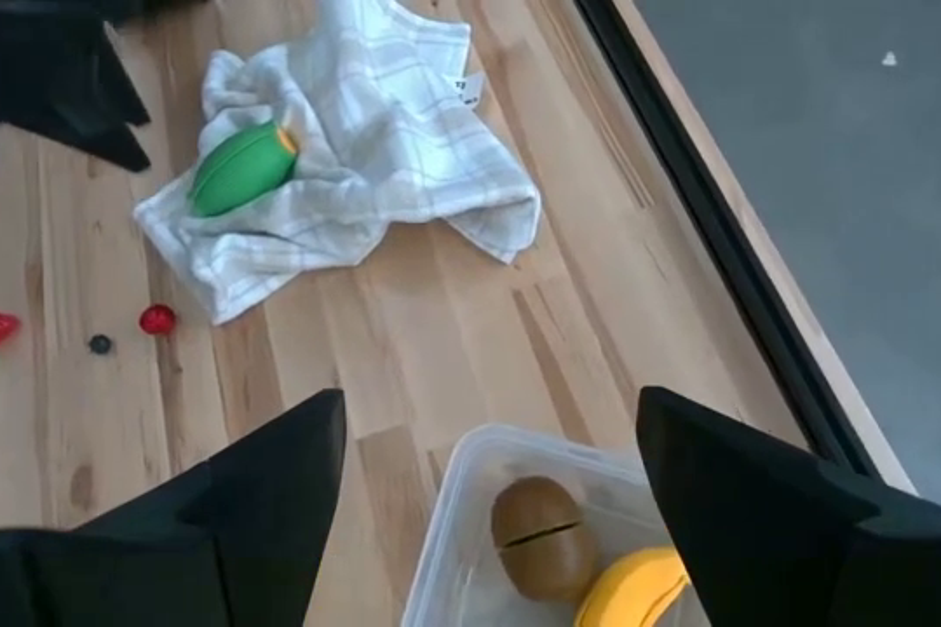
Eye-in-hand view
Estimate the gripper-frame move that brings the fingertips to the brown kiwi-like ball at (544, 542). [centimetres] 4.4 to the right, then 16.7 down, then 14.8 forward
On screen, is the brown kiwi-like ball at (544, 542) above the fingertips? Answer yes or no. No.
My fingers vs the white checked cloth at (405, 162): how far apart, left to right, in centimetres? 3.7 to the left
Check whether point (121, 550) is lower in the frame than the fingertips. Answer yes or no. Yes.
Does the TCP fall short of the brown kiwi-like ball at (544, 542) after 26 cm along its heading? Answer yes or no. No.
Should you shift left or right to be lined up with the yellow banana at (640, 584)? right
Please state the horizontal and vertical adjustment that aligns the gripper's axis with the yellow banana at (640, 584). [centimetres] 9.6 to the right, then 18.9 down
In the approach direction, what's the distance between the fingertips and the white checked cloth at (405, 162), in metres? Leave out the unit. 0.291
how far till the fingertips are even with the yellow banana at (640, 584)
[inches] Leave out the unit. 5.5
